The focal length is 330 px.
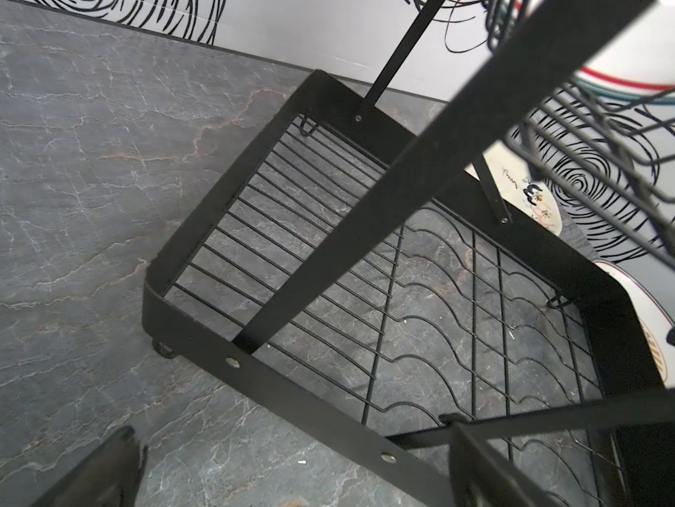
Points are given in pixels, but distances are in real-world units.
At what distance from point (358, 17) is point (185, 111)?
30.6cm

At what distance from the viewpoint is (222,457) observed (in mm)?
190

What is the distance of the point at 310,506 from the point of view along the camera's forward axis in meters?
0.203

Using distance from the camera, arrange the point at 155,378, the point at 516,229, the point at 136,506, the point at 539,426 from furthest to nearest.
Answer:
the point at 516,229 > the point at 155,378 > the point at 136,506 > the point at 539,426

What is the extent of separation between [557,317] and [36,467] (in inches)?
18.65

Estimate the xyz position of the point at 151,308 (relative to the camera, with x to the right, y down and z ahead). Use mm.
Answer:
(-94, 26, 157)

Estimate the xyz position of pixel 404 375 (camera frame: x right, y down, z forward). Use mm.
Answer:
(52, 94, 285)

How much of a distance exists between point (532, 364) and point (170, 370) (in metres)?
0.335

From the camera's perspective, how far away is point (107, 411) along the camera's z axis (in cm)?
17.1

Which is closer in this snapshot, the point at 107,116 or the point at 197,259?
the point at 197,259

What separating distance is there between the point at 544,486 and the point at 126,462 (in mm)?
333

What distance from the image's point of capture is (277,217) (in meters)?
0.299

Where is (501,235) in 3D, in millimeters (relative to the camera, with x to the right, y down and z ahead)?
(182, -19, 405)

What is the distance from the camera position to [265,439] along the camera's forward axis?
8.17 inches

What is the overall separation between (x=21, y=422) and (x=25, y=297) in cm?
6.5

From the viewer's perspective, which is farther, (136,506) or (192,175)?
(192,175)

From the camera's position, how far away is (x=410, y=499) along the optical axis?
0.239 m

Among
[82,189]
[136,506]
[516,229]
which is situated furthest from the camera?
[516,229]

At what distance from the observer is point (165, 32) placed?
1.249 feet

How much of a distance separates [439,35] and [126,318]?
1.962 feet

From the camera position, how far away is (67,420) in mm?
160

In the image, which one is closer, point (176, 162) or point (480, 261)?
point (176, 162)

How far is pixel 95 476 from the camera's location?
69 millimetres
